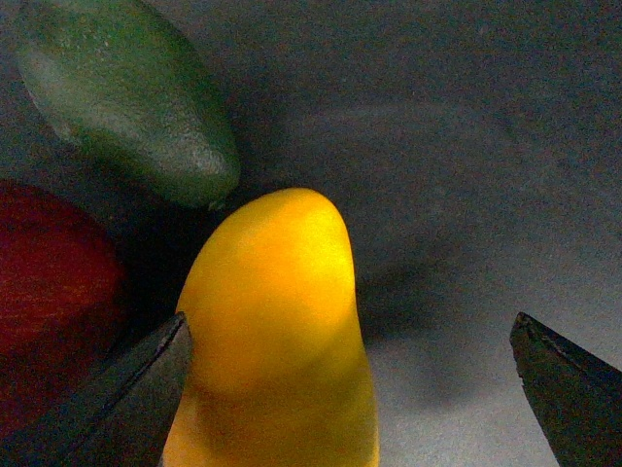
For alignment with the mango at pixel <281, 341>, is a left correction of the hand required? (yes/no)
Yes.
